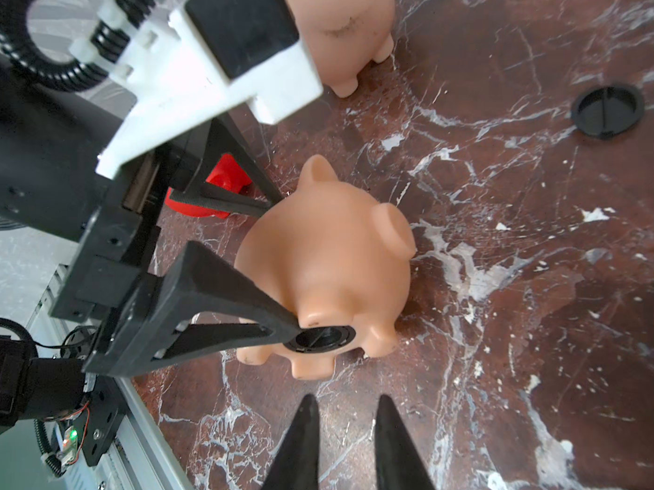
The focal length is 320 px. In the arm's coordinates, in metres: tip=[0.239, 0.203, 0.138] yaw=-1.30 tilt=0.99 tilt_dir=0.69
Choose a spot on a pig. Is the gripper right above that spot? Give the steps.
Pig: pixel (327, 252)
Spot straight below the gripper: (456, 391)
Offset right in the picture ≈ -0.038 m
Offset up in the picture ≈ 0.066 m
Picture right, in the arm's axes = (cos(yaw), sin(yaw)) = (cos(-1.30), sin(-1.30)) = (0.267, -0.964)
Picture up, in the arm's axes = (-sin(yaw), cos(yaw)) = (0.964, 0.267)
Move = offset right × picture right + offset up × picture up = -0.038 × (0.267, -0.964) + 0.066 × (0.964, 0.267) = (0.053, 0.054) m
Target = tip + move = (0.239, 0.203) + (0.053, 0.054) = (0.292, 0.257) m
Distance to move = √(0.053² + 0.054²) = 0.076 m
Lined up (within 0.02 m)? 0.076 ≥ 0.02, so no
